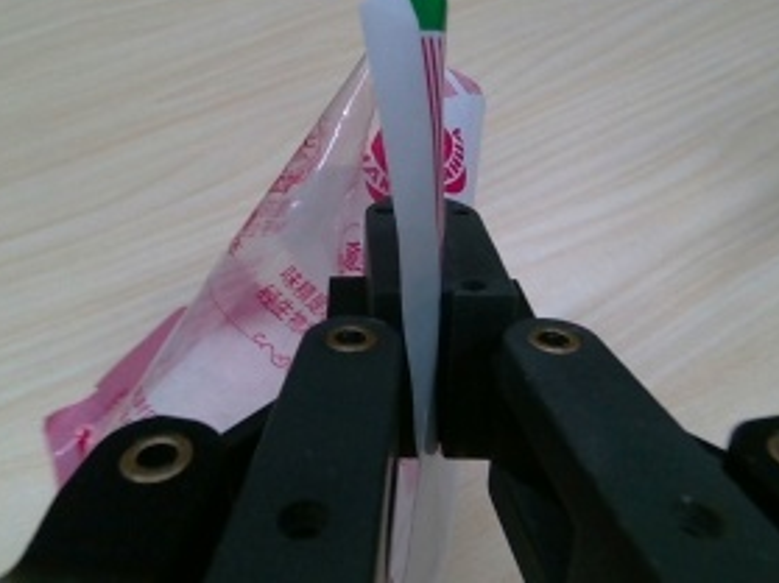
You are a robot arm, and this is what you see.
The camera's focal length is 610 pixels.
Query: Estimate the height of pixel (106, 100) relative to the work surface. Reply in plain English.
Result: It's 0.0 cm up.
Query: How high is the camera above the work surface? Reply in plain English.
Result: The camera is at 20.2 cm.
